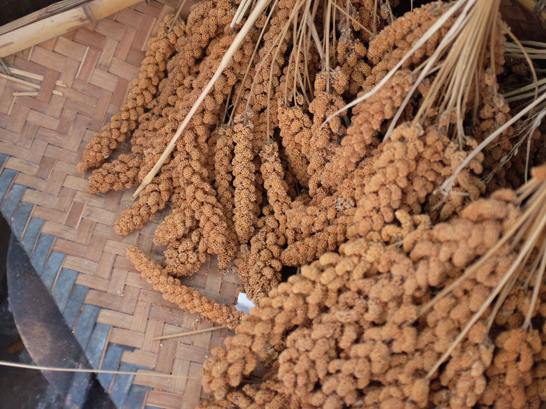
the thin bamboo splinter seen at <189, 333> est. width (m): 0.003
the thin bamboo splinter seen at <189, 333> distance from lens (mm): 577
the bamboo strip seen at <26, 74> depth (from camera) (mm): 619
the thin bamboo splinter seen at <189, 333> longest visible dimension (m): 0.069
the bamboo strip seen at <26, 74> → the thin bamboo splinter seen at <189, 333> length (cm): 30.9
